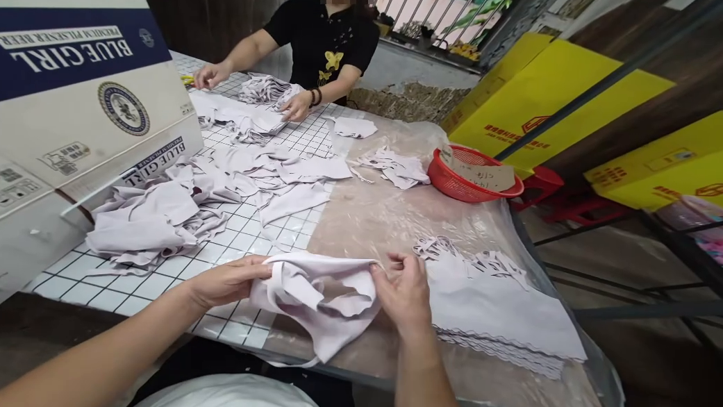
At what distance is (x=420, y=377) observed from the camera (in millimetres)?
246

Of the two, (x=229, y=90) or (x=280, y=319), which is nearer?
(x=280, y=319)

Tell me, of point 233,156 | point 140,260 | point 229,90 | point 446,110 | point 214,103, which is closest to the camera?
point 140,260

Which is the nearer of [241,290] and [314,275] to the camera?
[241,290]

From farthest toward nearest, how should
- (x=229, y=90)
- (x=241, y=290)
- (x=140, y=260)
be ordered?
1. (x=229, y=90)
2. (x=140, y=260)
3. (x=241, y=290)

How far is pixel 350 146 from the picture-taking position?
812 mm

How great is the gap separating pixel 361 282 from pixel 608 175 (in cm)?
254.5

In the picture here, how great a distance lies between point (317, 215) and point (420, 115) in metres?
1.874

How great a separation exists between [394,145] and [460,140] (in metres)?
0.989

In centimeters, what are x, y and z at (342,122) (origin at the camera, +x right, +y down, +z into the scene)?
(-8.8, -42.7, 93.4)

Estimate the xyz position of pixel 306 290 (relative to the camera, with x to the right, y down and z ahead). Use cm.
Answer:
(-6.2, 13.0, 23.2)

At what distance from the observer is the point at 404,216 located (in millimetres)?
621

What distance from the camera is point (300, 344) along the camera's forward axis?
0.983 feet

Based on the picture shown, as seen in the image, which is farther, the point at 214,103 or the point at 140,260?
the point at 214,103

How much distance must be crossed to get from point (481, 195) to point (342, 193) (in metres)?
0.469

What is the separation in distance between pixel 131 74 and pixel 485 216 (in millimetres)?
1001

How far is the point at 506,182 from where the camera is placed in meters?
0.871

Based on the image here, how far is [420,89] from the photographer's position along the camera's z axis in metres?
1.876

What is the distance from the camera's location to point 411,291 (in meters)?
0.288

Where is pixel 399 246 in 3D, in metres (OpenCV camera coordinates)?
(0.084, 0.136, 0.534)

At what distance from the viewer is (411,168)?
2.591ft

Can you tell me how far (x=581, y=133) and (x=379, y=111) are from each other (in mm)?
1420

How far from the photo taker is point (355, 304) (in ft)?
1.082
